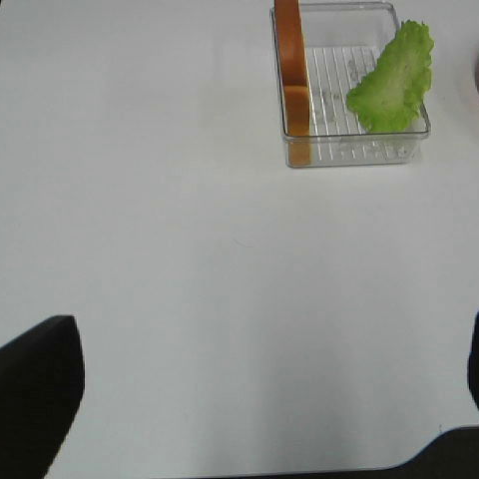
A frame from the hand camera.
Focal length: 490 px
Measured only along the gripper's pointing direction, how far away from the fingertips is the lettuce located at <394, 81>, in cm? 40 centimeters
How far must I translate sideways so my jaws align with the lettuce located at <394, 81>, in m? 0.12 meters right
